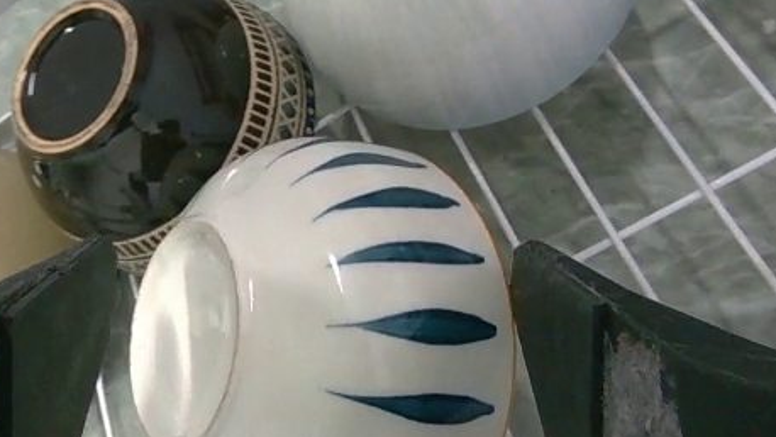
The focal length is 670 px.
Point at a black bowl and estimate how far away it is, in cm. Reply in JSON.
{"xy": [149, 109], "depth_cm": 19.4}
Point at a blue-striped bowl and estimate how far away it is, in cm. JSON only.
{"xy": [344, 363], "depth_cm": 13.0}
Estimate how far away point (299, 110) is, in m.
0.212
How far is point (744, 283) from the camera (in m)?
0.208
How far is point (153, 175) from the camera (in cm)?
19.2
